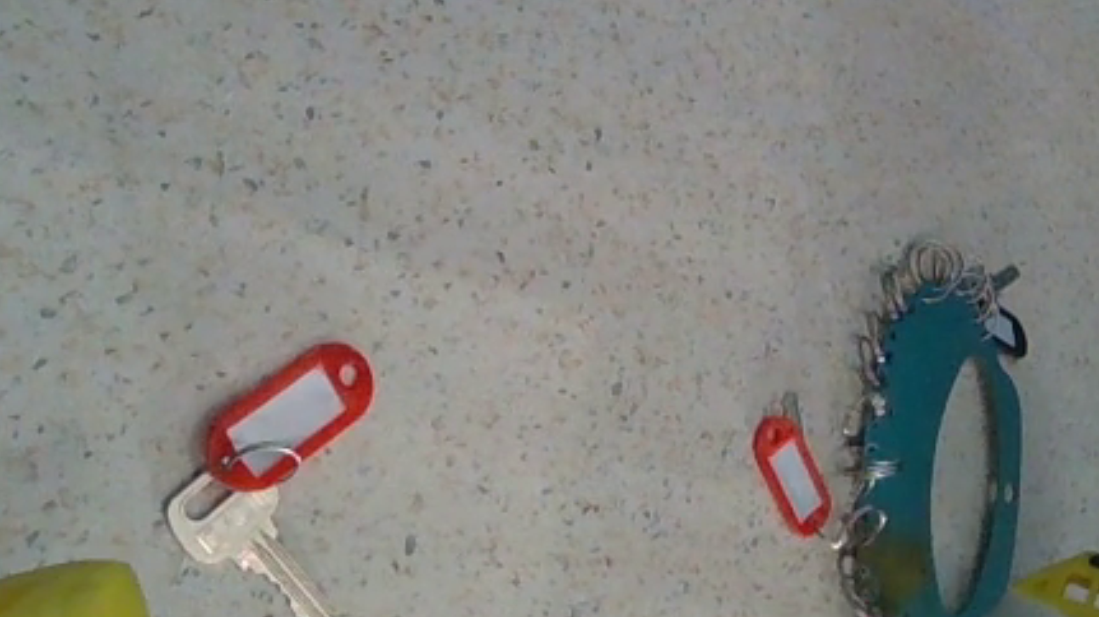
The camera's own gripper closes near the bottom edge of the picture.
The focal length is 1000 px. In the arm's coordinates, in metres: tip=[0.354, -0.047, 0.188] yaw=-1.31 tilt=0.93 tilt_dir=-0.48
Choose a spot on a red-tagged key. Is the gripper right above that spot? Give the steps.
Red-tagged key: at (258, 442)
Spot straight below the gripper: (112, 494)
Gap right in the picture: about 0.032 m
Gap up in the picture: about 0.011 m
Picture right, in the arm's axes = (cos(yaw), sin(yaw)) = (cos(-1.31), sin(-1.31)) = (0.258, -0.966)
Picture up, in the arm's axes = (-sin(yaw), cos(yaw)) = (0.966, 0.258)
Move = gap right * picture right + gap up * picture up = 0.032 * (0.258, -0.966) + 0.011 * (0.966, 0.258) = (0.019, -0.028) m
New position = tip + move = (0.354, -0.047) + (0.019, -0.028) = (0.373, -0.075) m
Length of the move = sqrt(0.019^2 + (-0.028)^2) = 0.034 m
Lined up (within 0.02 m)? 0.034 >= 0.02, so no
